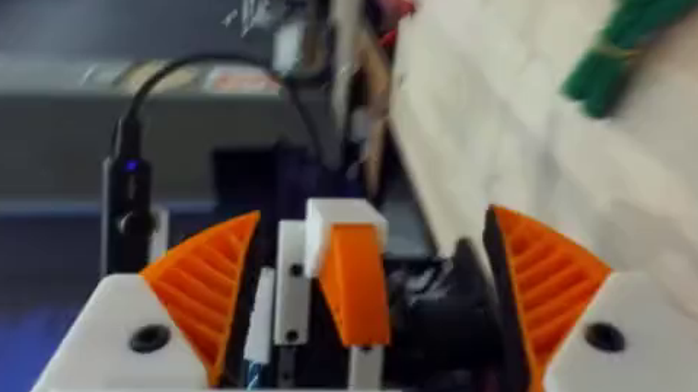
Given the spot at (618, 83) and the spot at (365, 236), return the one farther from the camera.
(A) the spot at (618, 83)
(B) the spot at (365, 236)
A
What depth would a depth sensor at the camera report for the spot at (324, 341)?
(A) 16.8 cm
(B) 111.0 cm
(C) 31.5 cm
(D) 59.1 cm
C
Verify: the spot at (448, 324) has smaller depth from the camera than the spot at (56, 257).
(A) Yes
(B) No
A
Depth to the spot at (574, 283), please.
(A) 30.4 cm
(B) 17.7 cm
B
